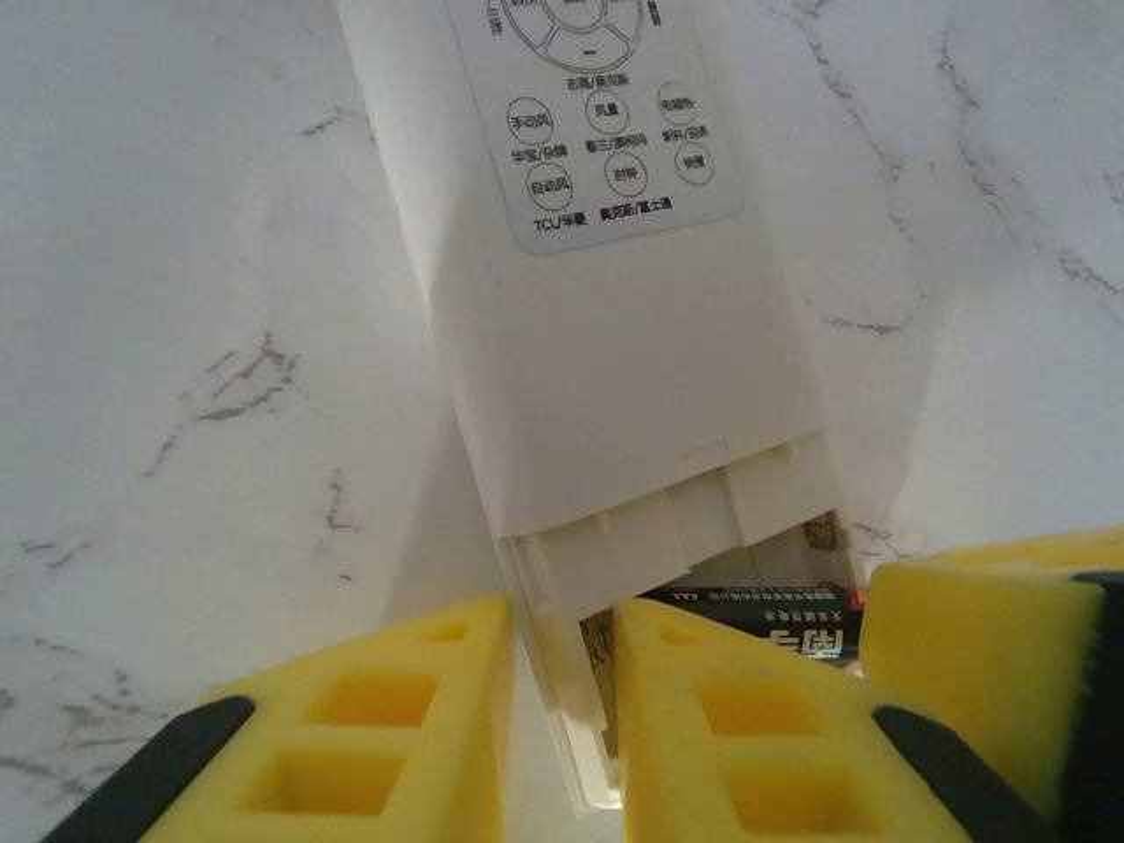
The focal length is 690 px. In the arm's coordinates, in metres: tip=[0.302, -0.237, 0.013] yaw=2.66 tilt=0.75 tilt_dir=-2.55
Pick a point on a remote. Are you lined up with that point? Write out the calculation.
Remote: pixel (615, 352)
Spot straight below the gripper: (566, 632)
Gap right in the image ≈ 0.001 m
Gap up in the image ≈ 0.037 m
Image right, in the arm's axes = (cos(yaw), sin(yaw)) = (cos(2.66), sin(2.66)) = (-0.886, 0.463)
Image up, in the arm's axes = (-sin(yaw), cos(yaw)) = (-0.463, -0.886)
Move = gap right · image right + gap up · image up = 0.001 · (-0.886, 0.463) + 0.037 · (-0.463, -0.886) = (-0.018, -0.032) m
Target = tip + move = (0.302, -0.237) + (-0.018, -0.032) = (0.284, -0.269) m
Length of the move = √((-0.018)² + (-0.032)²) = 0.037 m
Lined up (within 0.02 m)? 0.037 ≥ 0.02, so no
